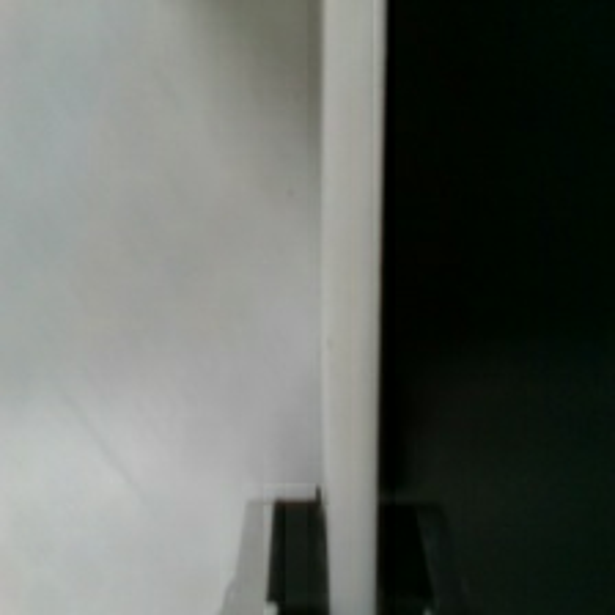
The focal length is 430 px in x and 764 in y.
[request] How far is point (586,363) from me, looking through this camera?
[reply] Around 8.8 cm.
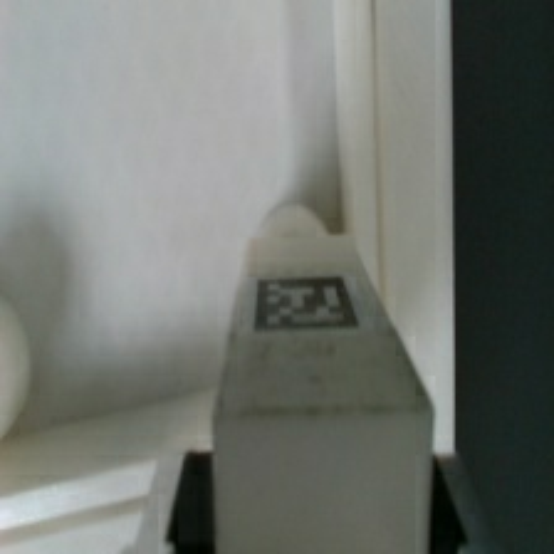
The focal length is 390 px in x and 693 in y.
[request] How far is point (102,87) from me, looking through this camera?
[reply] Around 13.2 cm.
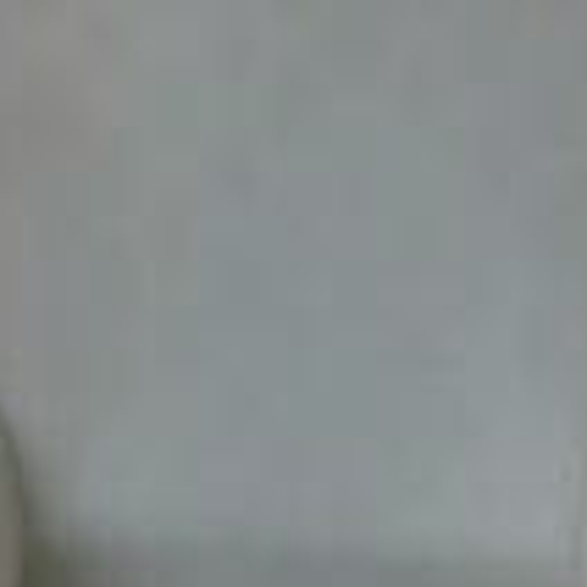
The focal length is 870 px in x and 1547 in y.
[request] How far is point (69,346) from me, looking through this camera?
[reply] Around 12.2 cm.
